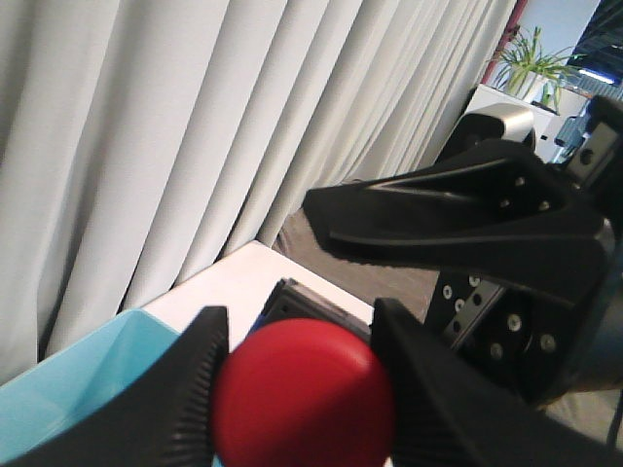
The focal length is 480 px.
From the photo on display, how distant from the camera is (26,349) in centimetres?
48.8

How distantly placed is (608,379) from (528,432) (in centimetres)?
12.0

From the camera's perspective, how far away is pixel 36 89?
0.321 metres

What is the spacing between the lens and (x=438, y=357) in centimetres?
8.8

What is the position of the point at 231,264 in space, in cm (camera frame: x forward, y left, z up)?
(85.6, 14.5, -9.3)

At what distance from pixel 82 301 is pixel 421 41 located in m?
1.163

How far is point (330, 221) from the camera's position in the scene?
0.376 feet

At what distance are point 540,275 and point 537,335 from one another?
0.156 feet

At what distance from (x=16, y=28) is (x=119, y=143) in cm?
14.3

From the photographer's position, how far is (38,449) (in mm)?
63

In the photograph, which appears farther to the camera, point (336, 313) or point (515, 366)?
point (515, 366)

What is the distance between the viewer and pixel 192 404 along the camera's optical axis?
3.12 inches

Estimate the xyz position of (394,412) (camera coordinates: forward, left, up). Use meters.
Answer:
(0.094, -0.016, -0.039)

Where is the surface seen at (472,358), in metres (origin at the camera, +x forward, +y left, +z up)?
(0.182, -0.061, -0.055)

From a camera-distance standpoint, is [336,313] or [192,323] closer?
[192,323]

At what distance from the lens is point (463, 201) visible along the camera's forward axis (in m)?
0.140

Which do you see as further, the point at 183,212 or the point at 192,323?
the point at 183,212

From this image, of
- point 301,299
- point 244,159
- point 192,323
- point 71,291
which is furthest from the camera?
point 244,159

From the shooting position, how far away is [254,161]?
732 mm

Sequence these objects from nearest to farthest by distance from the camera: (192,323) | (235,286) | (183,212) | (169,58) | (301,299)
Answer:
(192,323), (301,299), (169,58), (183,212), (235,286)

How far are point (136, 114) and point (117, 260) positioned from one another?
176mm

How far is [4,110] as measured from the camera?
1.095 feet

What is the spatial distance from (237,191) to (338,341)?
658mm
